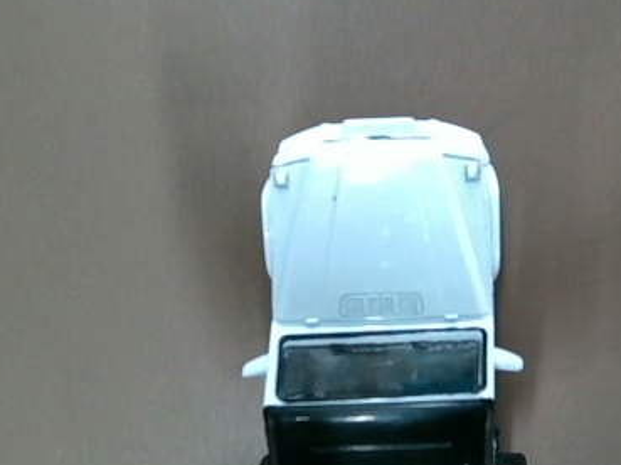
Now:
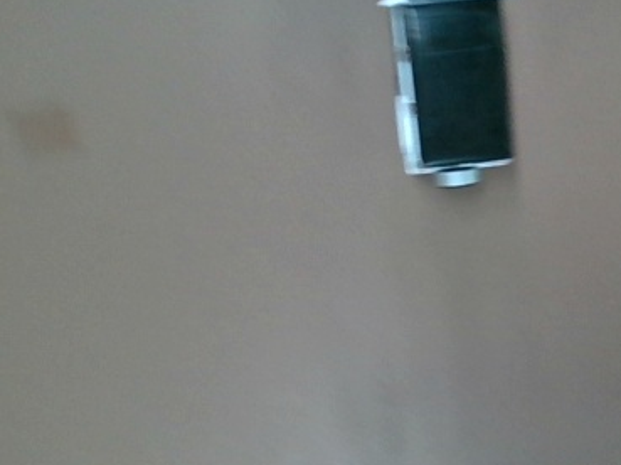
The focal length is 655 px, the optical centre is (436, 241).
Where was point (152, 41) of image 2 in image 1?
out of view
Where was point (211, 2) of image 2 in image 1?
out of view
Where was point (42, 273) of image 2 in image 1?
out of view
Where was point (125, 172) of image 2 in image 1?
out of view
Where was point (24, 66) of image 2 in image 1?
out of view
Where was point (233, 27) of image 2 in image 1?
out of view
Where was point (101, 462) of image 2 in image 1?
out of view
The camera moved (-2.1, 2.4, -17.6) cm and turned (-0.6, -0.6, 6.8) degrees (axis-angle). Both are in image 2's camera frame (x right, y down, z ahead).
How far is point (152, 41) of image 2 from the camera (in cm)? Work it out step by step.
In image 1: out of view, so can't triangulate
Estimated depth ≈ 31.2 cm
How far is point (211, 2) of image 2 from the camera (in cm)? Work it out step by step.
In image 1: out of view, so can't triangulate
Estimated depth ≈ 31.1 cm
